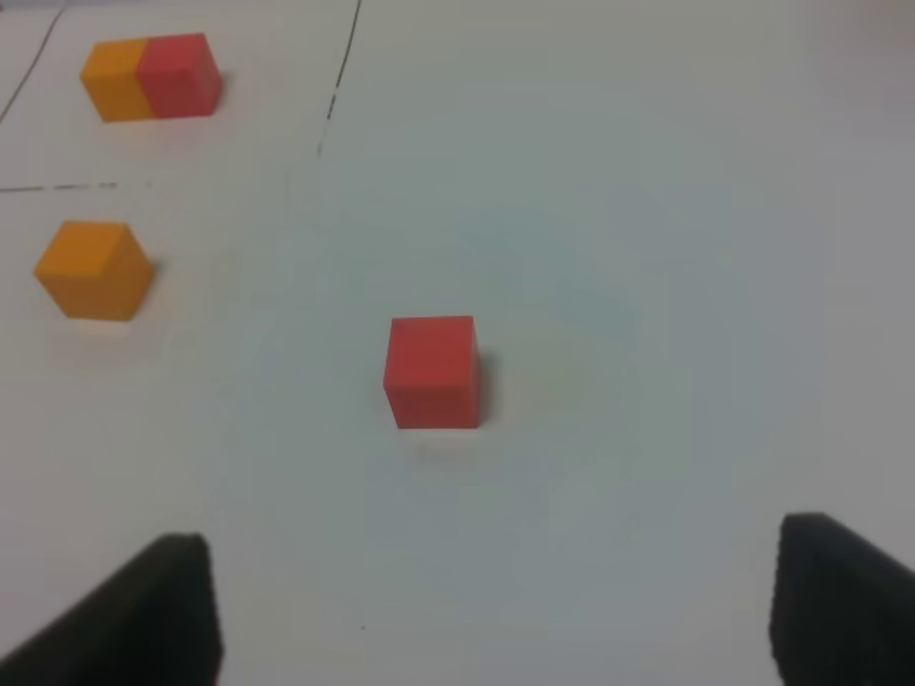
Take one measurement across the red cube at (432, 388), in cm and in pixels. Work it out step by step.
True span ≈ 5.4 cm
Edges: (432, 317), (432, 428)
Apparent span = 428 - 317 = 111 px
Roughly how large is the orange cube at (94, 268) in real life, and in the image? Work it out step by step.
True span ≈ 5.5 cm
Edges: (91, 319), (98, 222)
Apparent span = √((98 - 91)² + (319 - 222)²) = 97 px
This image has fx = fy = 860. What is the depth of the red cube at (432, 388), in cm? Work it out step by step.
Distance = focal length × true span / apparent span = 860 × 5.4 / 111 = 41.8 cm
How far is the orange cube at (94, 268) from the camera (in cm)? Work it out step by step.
Distance = focal length × true span / apparent span = 860 × 5.5 / 97 = 48.8 cm
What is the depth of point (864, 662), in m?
0.096
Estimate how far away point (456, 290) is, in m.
0.479
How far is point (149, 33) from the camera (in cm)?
69.3
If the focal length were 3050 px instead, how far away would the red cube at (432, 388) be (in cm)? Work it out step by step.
Distance = focal length × true span / apparent span = 3050 × 5.4 / 111 = 148.4 cm
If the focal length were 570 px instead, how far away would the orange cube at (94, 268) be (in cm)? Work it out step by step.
Distance = focal length × true span / apparent span = 570 × 5.5 / 97 = 32.3 cm
